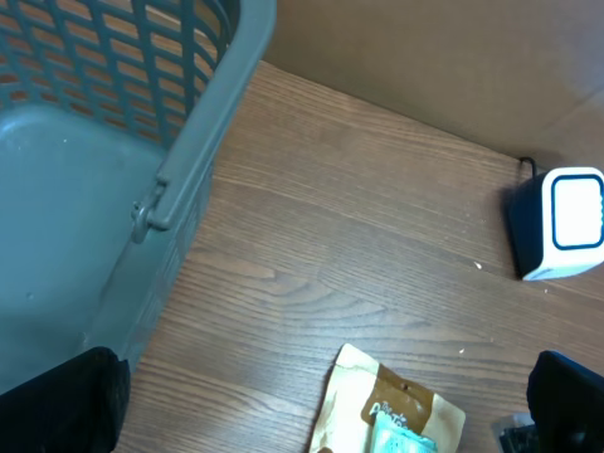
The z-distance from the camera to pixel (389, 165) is 516 millimetres.
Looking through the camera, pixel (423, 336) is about 455 millimetres away.
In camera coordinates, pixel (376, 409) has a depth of 404 millimetres.
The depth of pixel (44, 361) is 379 millimetres.
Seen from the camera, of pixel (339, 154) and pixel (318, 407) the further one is pixel (339, 154).
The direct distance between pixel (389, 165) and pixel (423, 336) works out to 212 millimetres.
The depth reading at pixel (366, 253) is 475 millimetres.
